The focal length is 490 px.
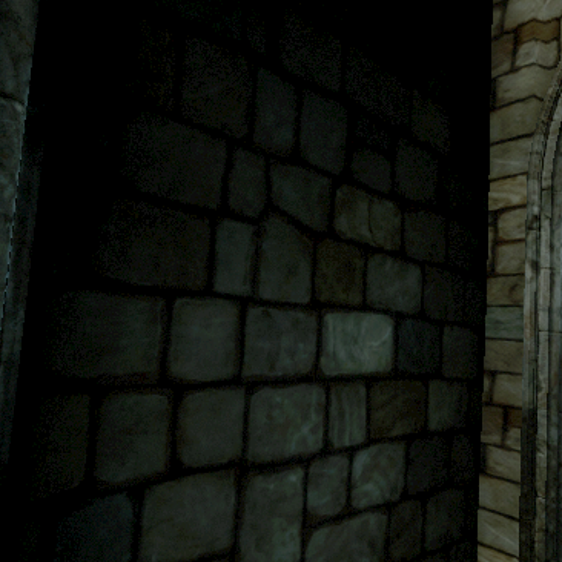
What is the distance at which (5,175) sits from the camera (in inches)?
46.9

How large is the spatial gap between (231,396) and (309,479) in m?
0.63

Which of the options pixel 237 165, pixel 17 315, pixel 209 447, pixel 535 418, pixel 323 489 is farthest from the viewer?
pixel 535 418

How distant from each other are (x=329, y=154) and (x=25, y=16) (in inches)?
62.0

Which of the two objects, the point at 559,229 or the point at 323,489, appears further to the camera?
the point at 559,229

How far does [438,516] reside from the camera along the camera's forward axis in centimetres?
296

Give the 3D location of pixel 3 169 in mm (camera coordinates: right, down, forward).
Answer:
(-588, -240, 1188)

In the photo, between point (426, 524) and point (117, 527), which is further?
point (426, 524)

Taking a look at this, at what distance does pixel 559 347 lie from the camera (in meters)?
2.90

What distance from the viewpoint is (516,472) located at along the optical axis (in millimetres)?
3038

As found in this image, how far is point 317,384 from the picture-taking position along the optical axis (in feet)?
8.05

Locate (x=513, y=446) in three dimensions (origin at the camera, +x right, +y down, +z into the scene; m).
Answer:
(1.57, 1.11, 3.07)

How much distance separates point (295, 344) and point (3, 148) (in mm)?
1500

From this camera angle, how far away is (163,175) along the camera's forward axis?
2.06m

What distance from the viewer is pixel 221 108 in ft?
7.29

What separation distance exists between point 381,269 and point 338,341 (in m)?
0.52

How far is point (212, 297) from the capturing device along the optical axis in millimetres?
2153

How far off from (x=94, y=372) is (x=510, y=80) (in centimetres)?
331

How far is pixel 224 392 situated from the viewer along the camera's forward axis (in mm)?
2172

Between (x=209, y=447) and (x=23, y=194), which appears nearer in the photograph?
(x=23, y=194)

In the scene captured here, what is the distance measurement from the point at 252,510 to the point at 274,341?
2.47ft

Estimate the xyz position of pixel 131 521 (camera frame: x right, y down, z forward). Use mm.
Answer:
(-541, 901, 1936)

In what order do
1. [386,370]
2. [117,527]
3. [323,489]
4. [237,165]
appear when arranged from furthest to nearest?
[386,370] > [323,489] > [237,165] > [117,527]
